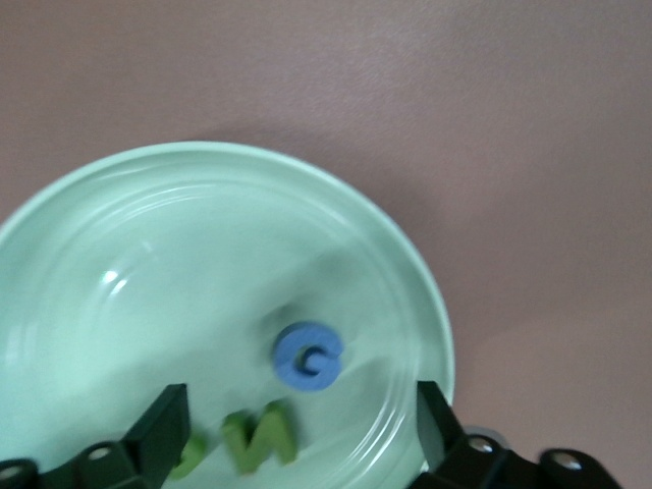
Input: Find the gripper-frame vertical offset from the pointing axis to the green plate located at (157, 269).
A: up by 0.049m
B: down by 0.049m
Output: A: up by 0.049m
Input: What's the approach-axis offset to the green letter located at (250, 448) from the fingertips?
A: 0.016m
B: 0.029m
Output: A: 0.016m
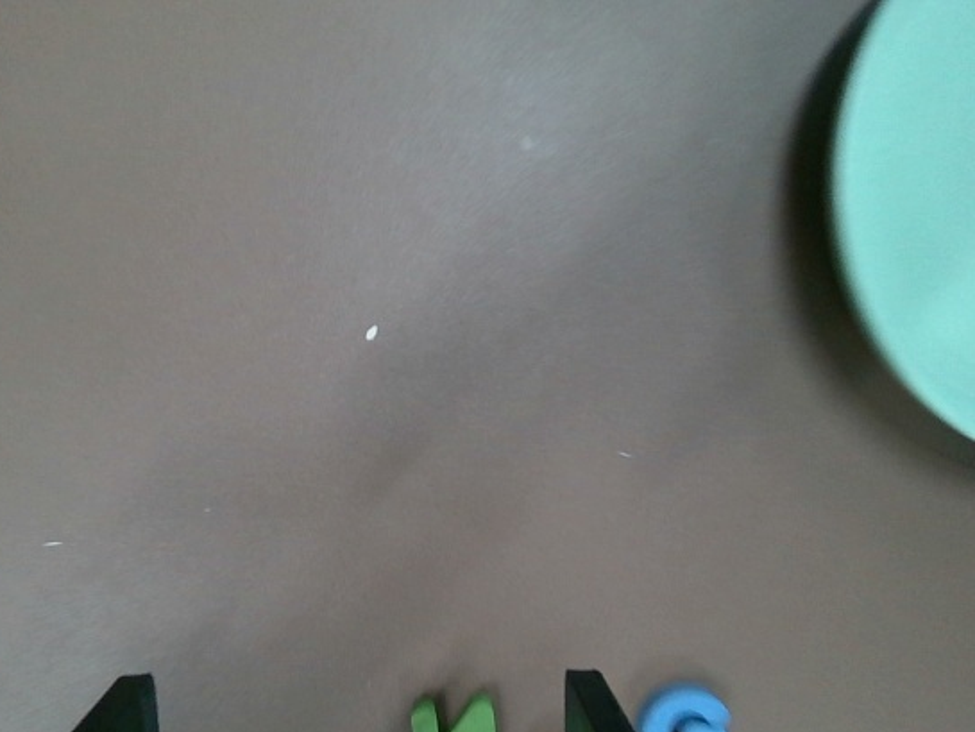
Input: Find the gripper-frame vertical offset from the pointing axis to the green plate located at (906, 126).
A: up by 0.153m
B: down by 0.153m
Output: A: up by 0.153m
Input: What's the approach-axis offset to the green plate from the fingertips?
A: 0.141m
B: 0.081m
Output: B: 0.081m
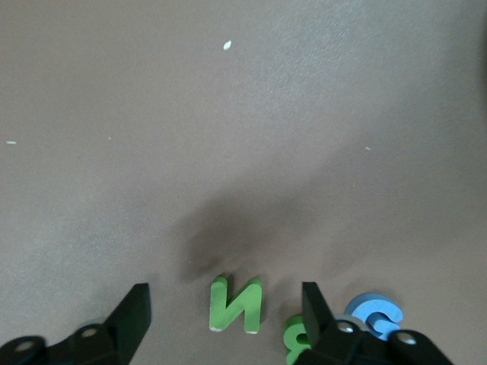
Input: Find the gripper-frame vertical offset from the pointing axis to the green letter located at (247, 300).
Output: down by 0.011m
Input: What's the approach-axis offset to the green letter located at (247, 300) from the fingertips?
Output: 0.009m
